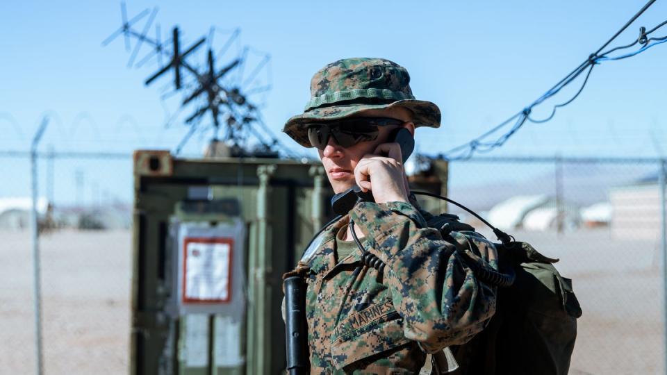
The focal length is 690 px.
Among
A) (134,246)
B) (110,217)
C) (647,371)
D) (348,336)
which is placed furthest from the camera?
(110,217)

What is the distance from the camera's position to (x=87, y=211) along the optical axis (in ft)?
150

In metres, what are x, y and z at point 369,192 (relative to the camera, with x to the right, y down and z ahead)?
(0.10, 0.01, 1.89)

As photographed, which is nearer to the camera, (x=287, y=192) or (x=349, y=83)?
(x=349, y=83)

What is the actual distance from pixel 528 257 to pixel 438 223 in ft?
0.83

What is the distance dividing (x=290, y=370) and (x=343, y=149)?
0.67 metres

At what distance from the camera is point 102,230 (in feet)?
117

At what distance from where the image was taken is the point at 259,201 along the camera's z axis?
4.84 m

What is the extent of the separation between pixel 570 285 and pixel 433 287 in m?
0.47

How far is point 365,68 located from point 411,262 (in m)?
0.61

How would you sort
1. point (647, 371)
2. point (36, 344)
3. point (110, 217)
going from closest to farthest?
point (36, 344) → point (647, 371) → point (110, 217)

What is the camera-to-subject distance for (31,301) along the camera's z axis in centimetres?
1155

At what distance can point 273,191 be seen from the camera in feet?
16.0

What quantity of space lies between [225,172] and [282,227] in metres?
0.56

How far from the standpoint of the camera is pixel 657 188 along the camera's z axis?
22.5 metres

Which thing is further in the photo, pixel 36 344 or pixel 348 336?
pixel 36 344

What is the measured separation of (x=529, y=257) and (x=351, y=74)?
694mm

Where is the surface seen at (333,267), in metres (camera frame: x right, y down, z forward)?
(0.00, 0.23, 1.93)

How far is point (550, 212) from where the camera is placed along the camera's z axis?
132ft

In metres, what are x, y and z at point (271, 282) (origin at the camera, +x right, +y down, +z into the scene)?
(-0.44, 0.67, 4.83)

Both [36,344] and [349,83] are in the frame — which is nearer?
[349,83]

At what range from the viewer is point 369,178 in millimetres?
1853

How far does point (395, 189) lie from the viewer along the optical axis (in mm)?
1772
